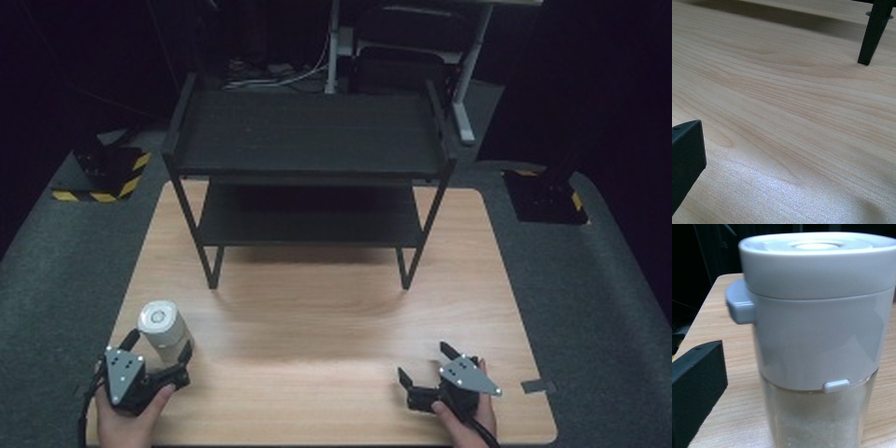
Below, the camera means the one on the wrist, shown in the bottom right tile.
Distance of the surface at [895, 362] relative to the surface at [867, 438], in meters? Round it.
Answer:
0.11 meters
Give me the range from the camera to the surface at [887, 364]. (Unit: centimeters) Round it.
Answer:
22 centimeters
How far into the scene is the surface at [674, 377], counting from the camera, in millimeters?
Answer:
65 millimeters
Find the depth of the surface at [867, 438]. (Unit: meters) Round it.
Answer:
0.15 meters
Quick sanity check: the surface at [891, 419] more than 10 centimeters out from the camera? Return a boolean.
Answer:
true
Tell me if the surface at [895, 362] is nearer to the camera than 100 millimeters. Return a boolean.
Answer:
false
